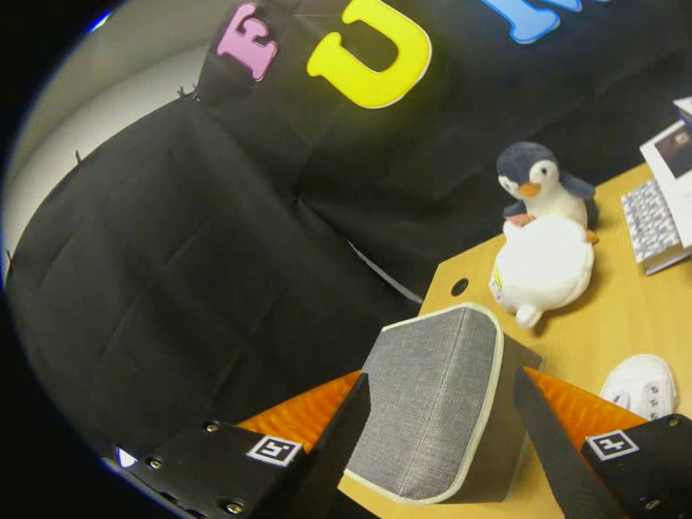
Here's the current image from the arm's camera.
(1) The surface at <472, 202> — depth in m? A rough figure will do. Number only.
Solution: 0.72
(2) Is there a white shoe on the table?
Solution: Yes, there is.
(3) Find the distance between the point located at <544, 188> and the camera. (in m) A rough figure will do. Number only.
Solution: 0.38
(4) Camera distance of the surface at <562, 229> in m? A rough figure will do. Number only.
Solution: 0.34
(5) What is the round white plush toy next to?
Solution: It is next to the plush penguin on the table.
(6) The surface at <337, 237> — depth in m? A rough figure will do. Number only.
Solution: 1.18
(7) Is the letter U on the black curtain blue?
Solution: No, it is yellow.
